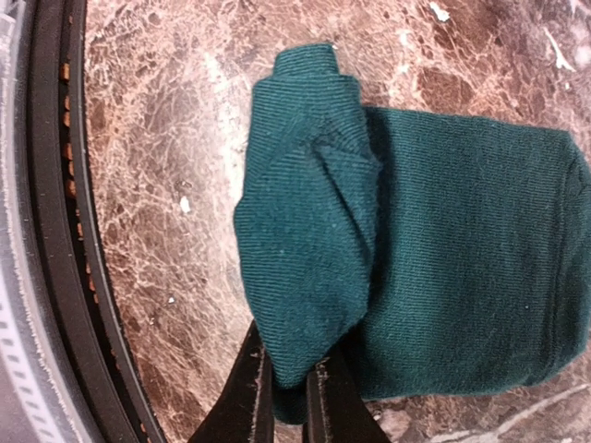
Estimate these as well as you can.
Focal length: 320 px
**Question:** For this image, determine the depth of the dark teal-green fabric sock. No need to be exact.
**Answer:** 8 cm.

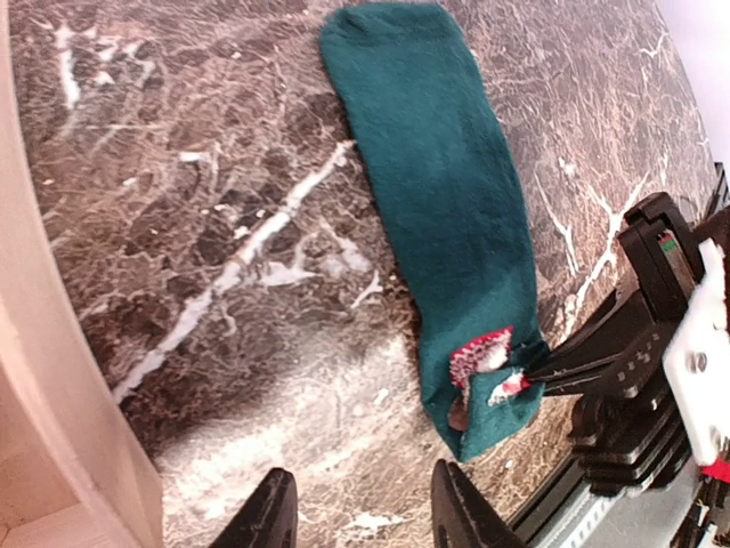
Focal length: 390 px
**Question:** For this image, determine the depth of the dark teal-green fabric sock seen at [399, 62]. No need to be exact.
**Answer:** 16 cm.

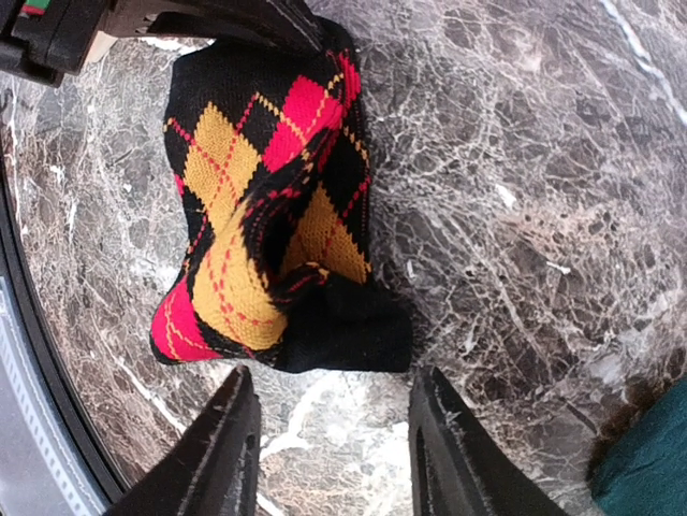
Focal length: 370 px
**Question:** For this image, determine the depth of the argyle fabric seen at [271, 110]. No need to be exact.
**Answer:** 13 cm.

